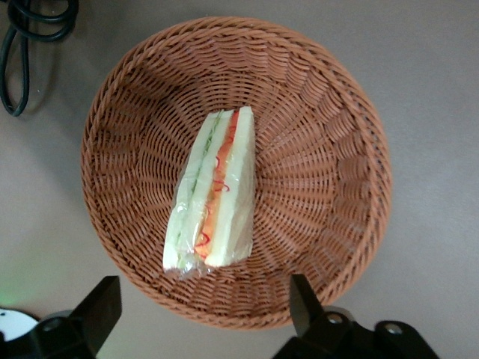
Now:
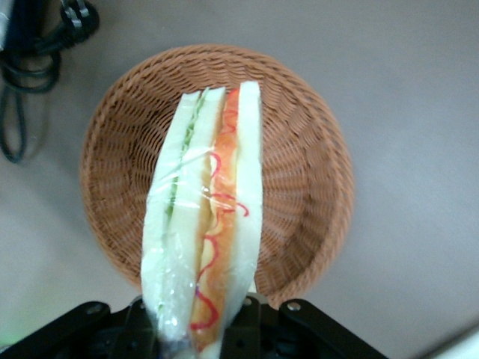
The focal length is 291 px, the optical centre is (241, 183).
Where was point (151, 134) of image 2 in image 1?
[168, 111]
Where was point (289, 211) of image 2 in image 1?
[307, 226]
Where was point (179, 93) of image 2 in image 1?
[206, 71]
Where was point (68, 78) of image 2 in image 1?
[84, 31]
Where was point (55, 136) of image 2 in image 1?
[61, 94]
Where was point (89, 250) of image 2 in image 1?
[82, 223]
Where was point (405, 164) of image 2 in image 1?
[448, 196]
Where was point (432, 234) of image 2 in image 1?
[461, 278]
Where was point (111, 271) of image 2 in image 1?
[103, 248]
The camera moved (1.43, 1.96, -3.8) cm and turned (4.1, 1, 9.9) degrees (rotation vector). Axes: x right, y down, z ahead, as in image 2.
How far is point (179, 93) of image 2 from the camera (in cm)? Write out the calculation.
In image 1: (206, 71)
Lens distortion: small
Without the rotation = (206, 71) rotated by (-4.1, -1, -9.9) degrees = (185, 102)
Shift in y = 102 - 93 = 9 px, too small to triangulate
Depth ≈ 32.6 cm
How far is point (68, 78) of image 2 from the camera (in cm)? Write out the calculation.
In image 1: (84, 31)
Lens distortion: small
Without the rotation = (84, 31) rotated by (-4.1, -1, -9.9) degrees = (61, 84)
Shift in x = 61 - 68 = -7 px, too small to triangulate
Depth ≈ 36.0 cm
